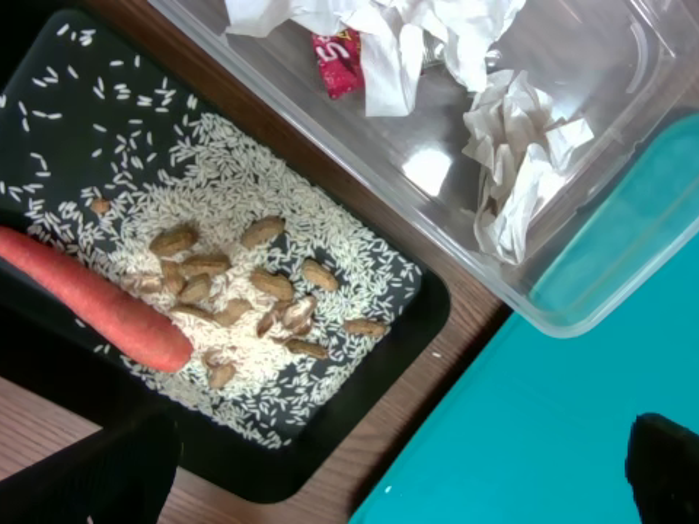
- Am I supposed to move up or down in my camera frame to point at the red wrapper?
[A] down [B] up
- [B]
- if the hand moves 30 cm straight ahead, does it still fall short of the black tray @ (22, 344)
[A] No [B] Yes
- [A]
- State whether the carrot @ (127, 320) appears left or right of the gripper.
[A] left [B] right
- [A]
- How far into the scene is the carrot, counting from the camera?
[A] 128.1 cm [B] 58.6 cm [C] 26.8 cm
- [C]
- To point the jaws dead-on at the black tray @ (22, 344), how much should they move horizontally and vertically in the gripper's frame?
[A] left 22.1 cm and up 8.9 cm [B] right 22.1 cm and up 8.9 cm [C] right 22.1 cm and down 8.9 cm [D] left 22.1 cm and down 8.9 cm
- [D]
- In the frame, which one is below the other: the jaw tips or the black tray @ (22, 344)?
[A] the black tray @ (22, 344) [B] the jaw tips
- [B]
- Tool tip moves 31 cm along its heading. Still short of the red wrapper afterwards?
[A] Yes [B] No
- [B]
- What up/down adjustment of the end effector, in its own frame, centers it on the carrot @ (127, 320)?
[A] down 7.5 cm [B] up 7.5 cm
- [A]
